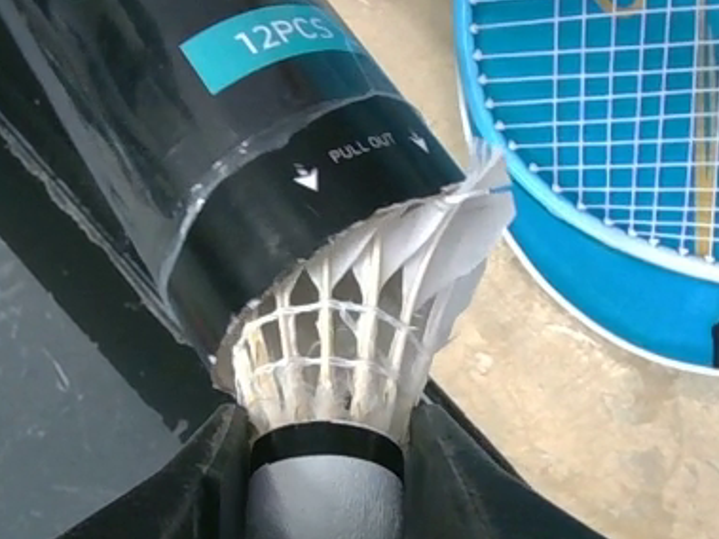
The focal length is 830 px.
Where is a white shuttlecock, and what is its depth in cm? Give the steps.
Position in the image: (332, 348)
Edges: (243, 324), (423, 385)
Apparent size = √((423 − 243)² + (385 − 324)²) = 190 px
True size ≈ 3.3 cm
Distance = focal length × true size / apparent size = 830 × 3.3 / 190 = 14.4 cm
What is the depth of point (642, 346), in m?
0.305
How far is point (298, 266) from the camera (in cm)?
14.2
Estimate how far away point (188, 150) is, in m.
0.152
